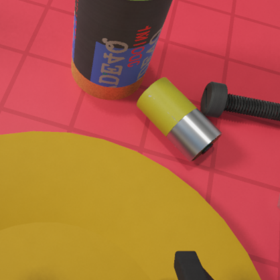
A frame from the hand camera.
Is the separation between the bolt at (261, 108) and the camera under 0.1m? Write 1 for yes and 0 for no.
0
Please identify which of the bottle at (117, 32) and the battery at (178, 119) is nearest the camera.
the bottle
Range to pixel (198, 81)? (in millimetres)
264mm
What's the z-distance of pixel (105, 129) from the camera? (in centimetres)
23.2cm
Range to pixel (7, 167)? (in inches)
7.6in
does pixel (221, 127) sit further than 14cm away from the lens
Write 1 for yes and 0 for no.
1
